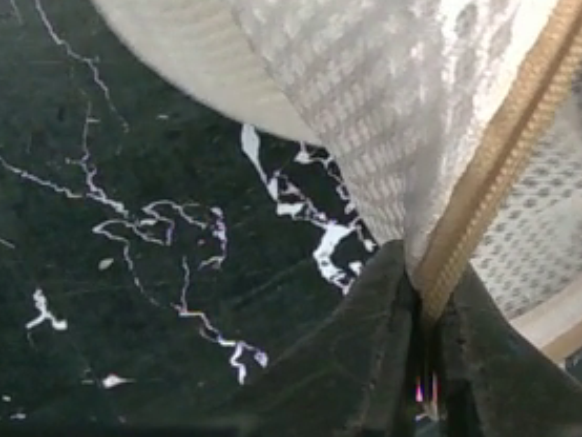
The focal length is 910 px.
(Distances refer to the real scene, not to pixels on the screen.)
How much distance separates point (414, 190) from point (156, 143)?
0.426 ft

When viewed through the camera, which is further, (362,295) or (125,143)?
(125,143)

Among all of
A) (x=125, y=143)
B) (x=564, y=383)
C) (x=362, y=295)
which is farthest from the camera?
(x=125, y=143)

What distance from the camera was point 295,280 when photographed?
280mm

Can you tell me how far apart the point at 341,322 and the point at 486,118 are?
0.029 metres

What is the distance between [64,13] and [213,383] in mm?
132

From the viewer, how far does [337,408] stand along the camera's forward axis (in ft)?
0.268

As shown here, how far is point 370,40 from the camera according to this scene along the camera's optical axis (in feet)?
0.358

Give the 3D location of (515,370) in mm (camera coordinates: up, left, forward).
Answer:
(-15, -22, 89)

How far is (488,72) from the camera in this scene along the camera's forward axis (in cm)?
10.0

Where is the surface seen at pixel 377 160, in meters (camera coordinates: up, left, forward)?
(0.008, -0.012, 0.120)

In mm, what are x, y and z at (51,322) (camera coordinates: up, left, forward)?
(-27, 61, 252)

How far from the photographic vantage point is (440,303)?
11.5cm

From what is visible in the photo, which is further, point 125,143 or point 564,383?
point 125,143

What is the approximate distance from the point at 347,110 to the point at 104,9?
99 mm

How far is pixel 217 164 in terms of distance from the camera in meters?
0.243

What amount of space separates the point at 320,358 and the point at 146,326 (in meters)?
0.177

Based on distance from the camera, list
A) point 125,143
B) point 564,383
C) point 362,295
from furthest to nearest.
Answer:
point 125,143, point 362,295, point 564,383

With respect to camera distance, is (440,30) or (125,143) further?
(125,143)

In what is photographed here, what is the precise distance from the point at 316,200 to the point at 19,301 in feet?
0.268

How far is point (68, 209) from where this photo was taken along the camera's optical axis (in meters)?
0.234

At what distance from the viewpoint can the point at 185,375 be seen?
0.285 meters

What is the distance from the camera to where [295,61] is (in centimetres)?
12.2
